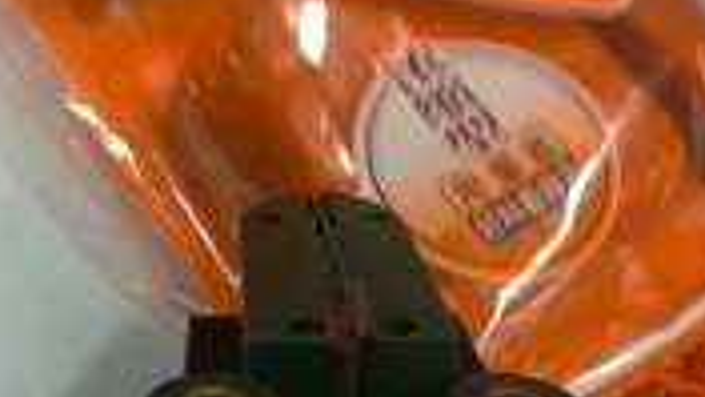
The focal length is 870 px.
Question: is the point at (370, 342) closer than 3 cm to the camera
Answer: No.

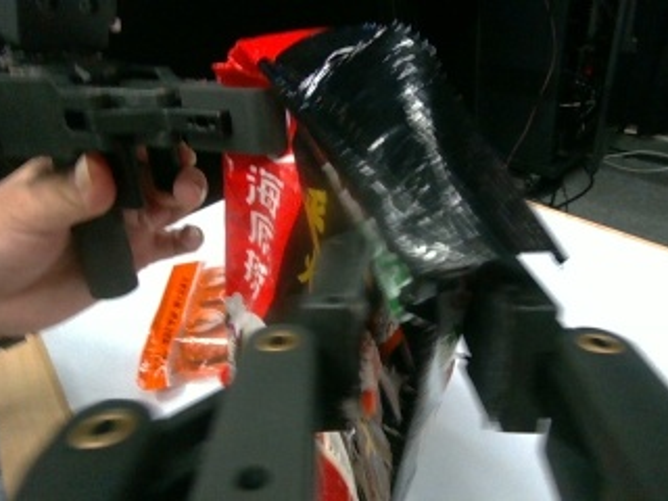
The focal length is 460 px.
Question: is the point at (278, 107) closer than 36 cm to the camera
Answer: Yes.

